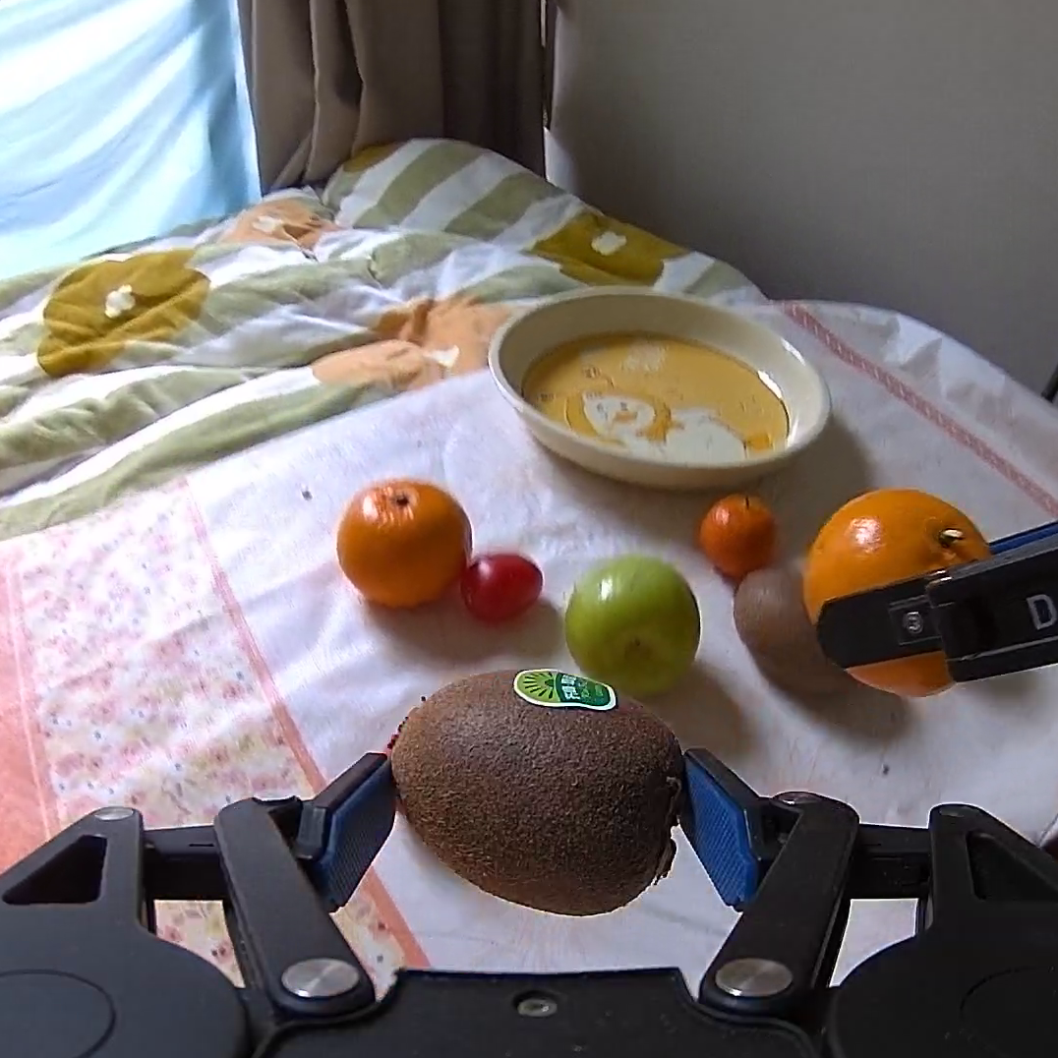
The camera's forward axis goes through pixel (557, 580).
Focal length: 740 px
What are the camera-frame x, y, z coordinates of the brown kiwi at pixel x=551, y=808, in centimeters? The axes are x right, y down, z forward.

(0.2, 3.5, 12.1)

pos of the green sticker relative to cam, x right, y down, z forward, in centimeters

(0.2, 1.7, 13.8)

